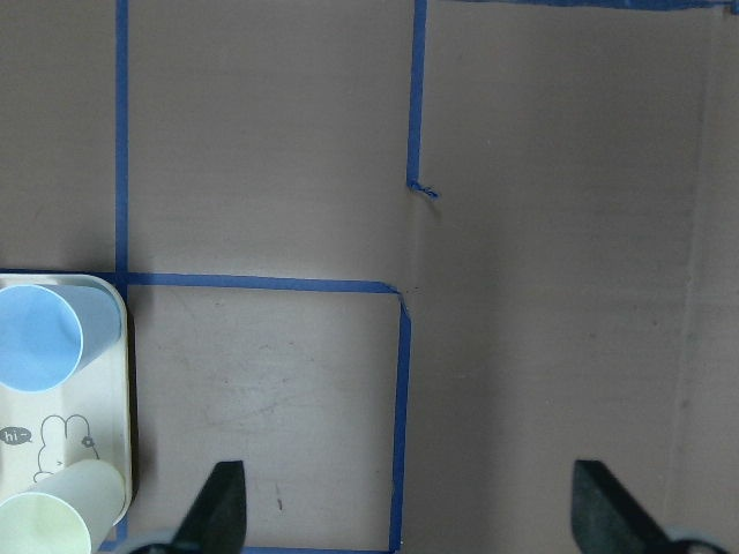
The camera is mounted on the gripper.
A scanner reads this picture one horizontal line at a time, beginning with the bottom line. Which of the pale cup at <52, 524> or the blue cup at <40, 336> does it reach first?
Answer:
the pale cup
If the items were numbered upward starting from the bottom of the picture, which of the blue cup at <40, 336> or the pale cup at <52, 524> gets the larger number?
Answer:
the blue cup
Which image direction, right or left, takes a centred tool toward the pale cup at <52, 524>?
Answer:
left
